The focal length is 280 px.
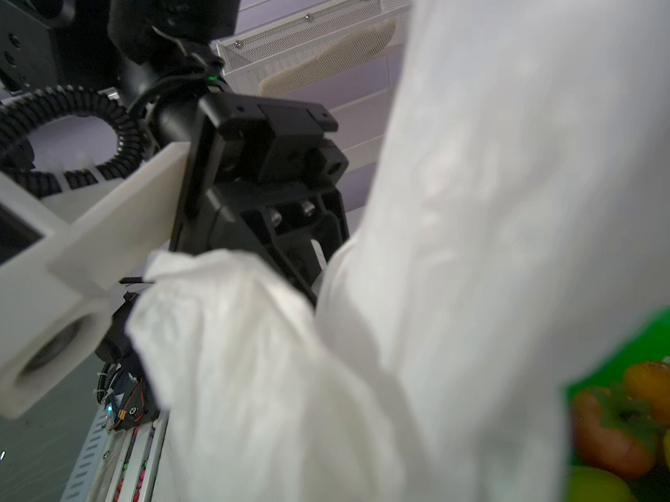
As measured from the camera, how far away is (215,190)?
0.098 metres

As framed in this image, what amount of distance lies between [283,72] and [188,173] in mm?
422

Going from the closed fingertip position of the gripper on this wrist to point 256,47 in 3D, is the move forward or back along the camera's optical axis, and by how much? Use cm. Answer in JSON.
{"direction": "forward", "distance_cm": 41.1}

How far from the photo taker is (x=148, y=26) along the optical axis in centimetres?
12.0

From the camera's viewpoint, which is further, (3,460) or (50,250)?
(3,460)

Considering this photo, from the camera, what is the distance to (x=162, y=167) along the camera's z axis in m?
0.096

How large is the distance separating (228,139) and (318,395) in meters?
0.082

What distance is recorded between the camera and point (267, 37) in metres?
0.507

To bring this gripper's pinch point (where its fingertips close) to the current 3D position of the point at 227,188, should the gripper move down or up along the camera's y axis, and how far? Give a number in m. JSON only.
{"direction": "up", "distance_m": 0.070}

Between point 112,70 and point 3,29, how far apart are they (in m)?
0.048

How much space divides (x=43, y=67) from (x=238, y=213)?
142mm

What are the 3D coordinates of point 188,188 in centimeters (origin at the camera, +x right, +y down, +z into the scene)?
(-5.7, -2.3, 10.3)

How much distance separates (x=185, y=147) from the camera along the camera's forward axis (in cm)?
10.1

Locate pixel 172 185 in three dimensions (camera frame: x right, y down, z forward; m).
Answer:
(-0.063, -0.024, 0.102)

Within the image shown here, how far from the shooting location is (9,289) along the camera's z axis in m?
0.060

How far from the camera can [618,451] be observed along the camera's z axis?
236mm

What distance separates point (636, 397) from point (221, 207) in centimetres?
34.6

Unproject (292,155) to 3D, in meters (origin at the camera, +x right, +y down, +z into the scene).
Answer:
(-0.018, -0.038, 0.117)

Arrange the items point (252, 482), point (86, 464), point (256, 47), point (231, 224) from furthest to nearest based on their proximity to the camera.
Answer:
1. point (256, 47)
2. point (86, 464)
3. point (231, 224)
4. point (252, 482)

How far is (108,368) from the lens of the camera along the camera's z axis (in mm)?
492

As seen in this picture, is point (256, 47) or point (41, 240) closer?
point (41, 240)

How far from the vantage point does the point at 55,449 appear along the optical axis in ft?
1.312

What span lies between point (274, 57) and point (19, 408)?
485 millimetres

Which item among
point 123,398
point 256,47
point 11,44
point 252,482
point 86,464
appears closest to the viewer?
point 252,482

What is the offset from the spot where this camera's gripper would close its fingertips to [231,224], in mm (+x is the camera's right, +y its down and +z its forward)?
(-26, -57, 1)

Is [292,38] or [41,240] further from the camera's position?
[292,38]

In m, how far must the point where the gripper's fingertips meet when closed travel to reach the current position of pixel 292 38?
0.603
